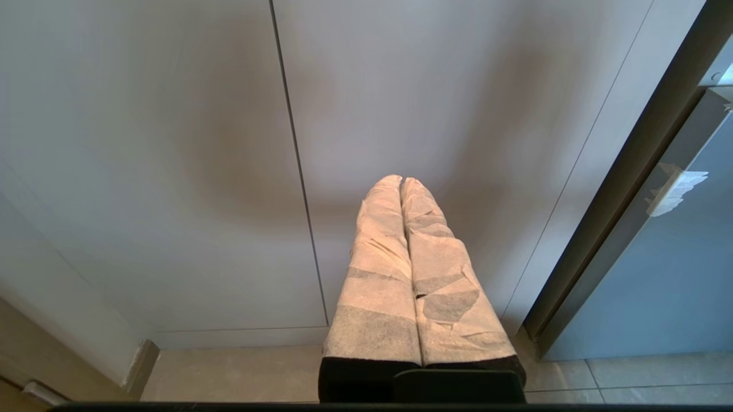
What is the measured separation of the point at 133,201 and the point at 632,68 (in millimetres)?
759

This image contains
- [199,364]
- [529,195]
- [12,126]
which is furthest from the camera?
[199,364]

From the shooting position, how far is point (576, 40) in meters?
0.462

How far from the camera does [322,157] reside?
0.560 metres

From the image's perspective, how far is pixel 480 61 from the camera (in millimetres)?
473

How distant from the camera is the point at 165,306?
811 mm

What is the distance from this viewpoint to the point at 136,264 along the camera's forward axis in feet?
2.293

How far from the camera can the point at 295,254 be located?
72.2cm

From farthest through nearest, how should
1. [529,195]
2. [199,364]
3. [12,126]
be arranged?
[199,364]
[529,195]
[12,126]

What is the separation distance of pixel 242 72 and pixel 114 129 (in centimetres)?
20.1

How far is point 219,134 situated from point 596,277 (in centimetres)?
73.6

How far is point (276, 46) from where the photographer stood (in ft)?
1.441

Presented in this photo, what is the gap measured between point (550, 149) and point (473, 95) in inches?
6.92

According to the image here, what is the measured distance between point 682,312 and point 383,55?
35.37 inches

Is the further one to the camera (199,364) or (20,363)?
(199,364)

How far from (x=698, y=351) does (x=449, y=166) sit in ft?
3.250

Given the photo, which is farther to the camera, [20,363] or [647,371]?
[647,371]

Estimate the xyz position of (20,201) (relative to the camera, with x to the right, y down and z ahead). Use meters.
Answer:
(-0.529, -0.016, 0.561)

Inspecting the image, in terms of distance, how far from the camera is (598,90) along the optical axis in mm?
517

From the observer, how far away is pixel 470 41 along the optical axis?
17.87 inches

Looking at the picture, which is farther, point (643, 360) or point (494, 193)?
point (643, 360)

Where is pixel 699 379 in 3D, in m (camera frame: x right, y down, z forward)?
(0.880, 0.444, 0.975)

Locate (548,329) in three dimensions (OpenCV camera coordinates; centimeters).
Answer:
(45.8, 29.7, 93.1)
